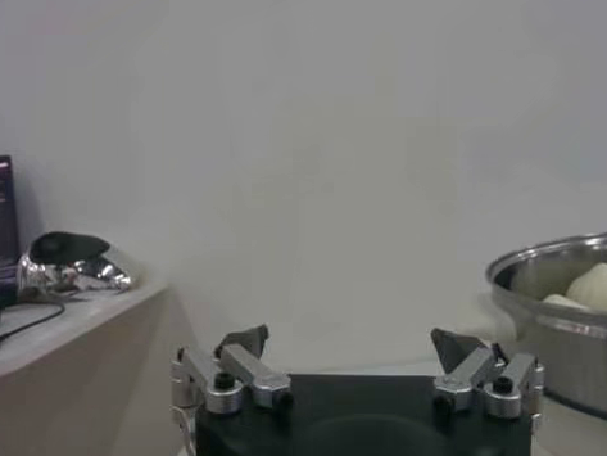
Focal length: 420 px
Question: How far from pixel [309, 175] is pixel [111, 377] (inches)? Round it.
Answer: 21 in

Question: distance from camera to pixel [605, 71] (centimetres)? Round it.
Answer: 61 cm

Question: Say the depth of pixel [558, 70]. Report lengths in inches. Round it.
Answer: 24 in

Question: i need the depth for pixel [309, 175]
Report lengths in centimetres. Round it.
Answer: 70 cm

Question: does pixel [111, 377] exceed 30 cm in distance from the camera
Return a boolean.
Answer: True

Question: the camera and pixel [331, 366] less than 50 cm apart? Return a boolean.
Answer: False

